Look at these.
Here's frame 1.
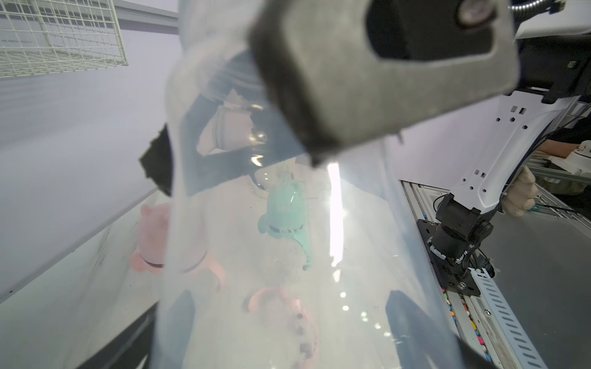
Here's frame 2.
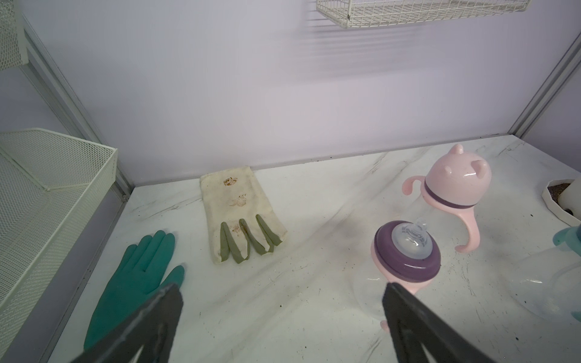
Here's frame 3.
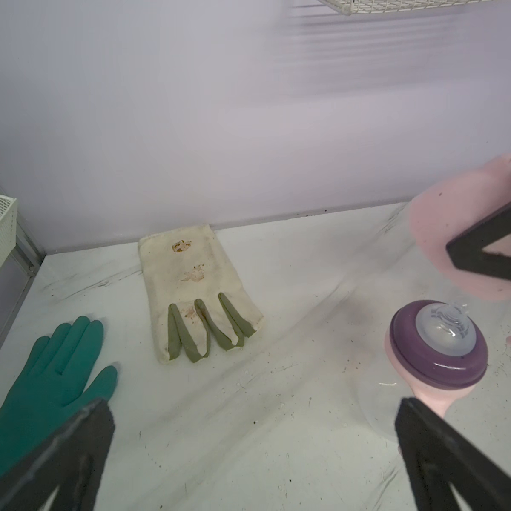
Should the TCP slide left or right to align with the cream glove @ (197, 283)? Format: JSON {"estimate": "left"}
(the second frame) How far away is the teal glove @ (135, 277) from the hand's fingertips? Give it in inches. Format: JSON {"estimate_in": 14.2}
